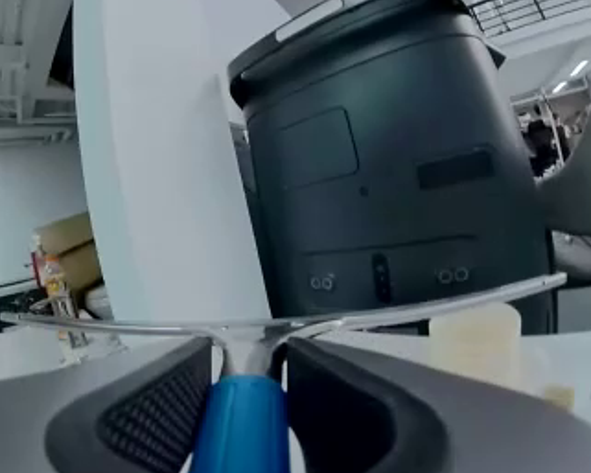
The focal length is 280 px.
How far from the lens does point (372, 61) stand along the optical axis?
40.6cm

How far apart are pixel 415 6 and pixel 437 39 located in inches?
2.51

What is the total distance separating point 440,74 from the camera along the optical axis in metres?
0.37

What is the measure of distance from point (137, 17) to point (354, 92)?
40.3cm

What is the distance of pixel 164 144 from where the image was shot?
1.268 ft

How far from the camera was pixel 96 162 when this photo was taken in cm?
37.9

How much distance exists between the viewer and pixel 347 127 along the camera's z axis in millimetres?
450

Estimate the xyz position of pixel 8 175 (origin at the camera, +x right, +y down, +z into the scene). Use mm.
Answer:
(-3371, -633, 2193)

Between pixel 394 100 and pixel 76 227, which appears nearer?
pixel 394 100

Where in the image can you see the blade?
(418,311)

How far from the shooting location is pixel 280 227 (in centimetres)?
57.3

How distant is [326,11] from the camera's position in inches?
14.03

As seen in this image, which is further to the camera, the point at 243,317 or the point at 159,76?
the point at 243,317

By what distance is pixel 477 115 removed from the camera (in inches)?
14.48

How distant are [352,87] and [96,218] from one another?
1.690 feet

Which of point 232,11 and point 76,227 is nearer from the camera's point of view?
point 76,227

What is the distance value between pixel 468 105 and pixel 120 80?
53.2 centimetres

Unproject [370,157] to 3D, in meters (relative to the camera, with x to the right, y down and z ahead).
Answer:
(0.126, -0.127, 0.443)
